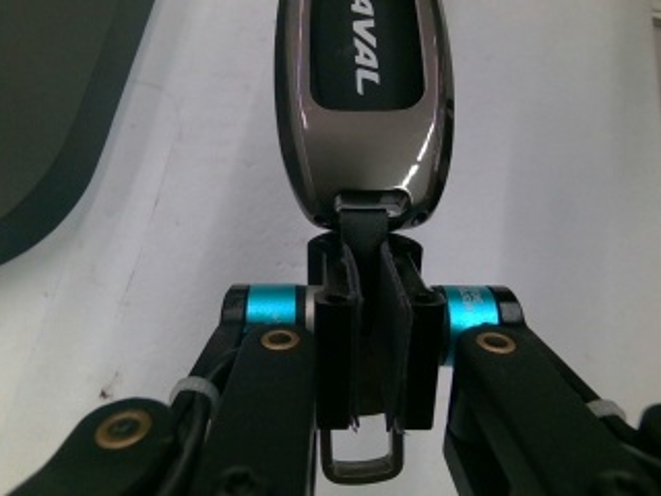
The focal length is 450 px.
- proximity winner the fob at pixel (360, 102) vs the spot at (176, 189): the fob at pixel (360, 102)
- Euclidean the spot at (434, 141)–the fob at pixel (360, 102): 17 millimetres
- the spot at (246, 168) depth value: 236 millimetres
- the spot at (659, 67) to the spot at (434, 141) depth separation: 991 millimetres
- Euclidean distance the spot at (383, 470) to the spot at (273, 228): 146 millimetres
